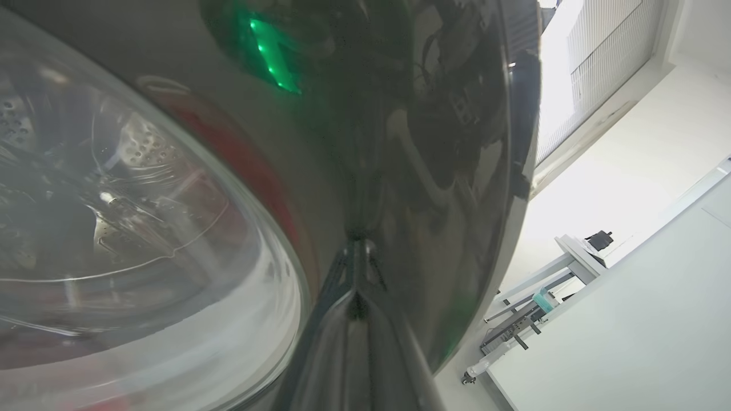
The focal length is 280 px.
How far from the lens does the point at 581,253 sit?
1.36 metres

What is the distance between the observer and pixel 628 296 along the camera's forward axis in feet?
3.58

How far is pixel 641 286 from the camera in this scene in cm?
107.7

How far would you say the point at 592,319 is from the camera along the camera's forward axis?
3.750ft

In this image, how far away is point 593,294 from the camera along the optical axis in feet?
3.86

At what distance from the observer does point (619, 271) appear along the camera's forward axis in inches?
45.20

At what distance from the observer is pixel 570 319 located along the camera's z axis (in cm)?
119.8
